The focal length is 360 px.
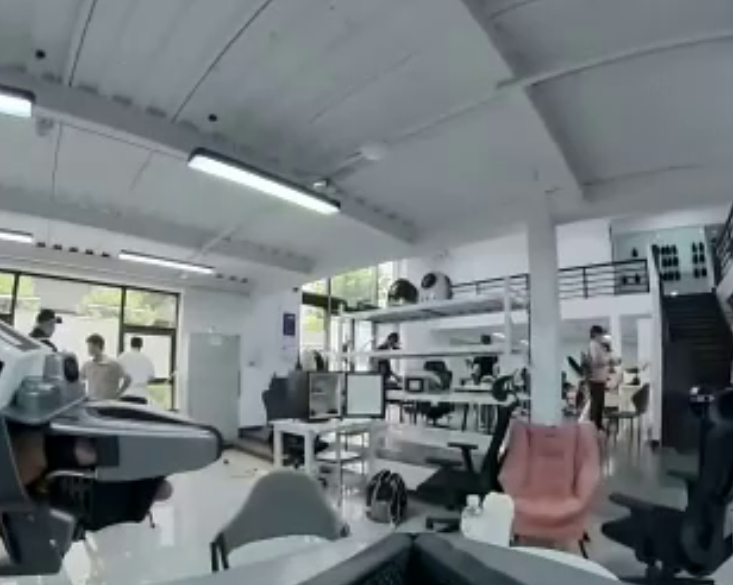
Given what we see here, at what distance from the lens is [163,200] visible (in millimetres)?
3668

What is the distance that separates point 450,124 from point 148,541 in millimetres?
3756

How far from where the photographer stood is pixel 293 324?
6.389 meters

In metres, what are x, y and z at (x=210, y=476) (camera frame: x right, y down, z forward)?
(-1.951, 2.151, 3.895)

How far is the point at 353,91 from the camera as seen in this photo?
2.199 meters

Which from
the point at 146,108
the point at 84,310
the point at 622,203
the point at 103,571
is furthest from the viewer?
the point at 84,310

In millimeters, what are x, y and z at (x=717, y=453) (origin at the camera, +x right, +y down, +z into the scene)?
(1409, 589, 961)

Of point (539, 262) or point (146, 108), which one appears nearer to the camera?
point (146, 108)

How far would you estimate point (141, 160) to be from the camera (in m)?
2.887

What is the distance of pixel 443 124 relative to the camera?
8.071ft

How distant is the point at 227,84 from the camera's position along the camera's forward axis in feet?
7.026

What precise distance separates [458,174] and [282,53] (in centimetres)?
173.6

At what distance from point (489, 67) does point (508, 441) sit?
2340mm

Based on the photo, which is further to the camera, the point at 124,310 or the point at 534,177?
the point at 124,310

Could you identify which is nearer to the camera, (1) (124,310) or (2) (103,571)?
(2) (103,571)

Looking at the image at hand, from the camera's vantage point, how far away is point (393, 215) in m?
3.980

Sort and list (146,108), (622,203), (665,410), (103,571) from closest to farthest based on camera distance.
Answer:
(103,571)
(146,108)
(622,203)
(665,410)

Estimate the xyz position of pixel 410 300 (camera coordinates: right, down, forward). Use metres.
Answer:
(0.477, 0.084, 3.941)

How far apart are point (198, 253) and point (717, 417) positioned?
5236 mm

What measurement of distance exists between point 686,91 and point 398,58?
5.642 feet

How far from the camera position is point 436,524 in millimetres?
2254

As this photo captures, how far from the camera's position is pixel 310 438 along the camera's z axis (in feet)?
9.413

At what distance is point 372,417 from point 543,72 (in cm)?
300.1
